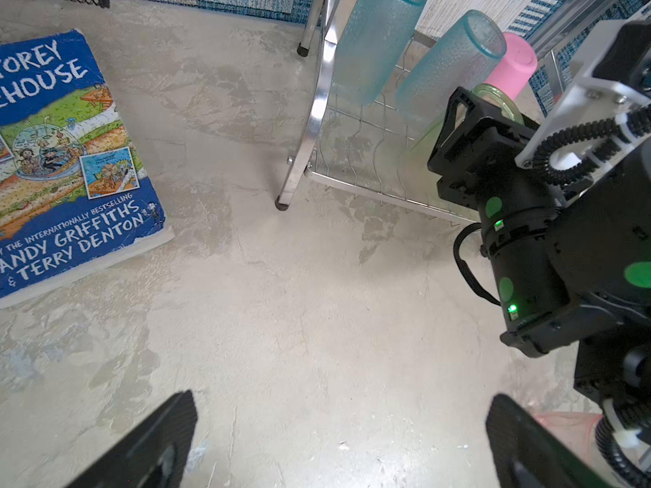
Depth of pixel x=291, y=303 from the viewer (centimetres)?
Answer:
32.5 cm
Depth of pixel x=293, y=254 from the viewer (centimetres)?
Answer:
34.1 cm
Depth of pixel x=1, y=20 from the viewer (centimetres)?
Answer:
30.6 cm
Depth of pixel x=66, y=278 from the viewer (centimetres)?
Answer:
25.6 cm
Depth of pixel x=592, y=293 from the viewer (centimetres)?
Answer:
14.7 cm
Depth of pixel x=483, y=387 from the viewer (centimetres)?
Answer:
37.9 cm
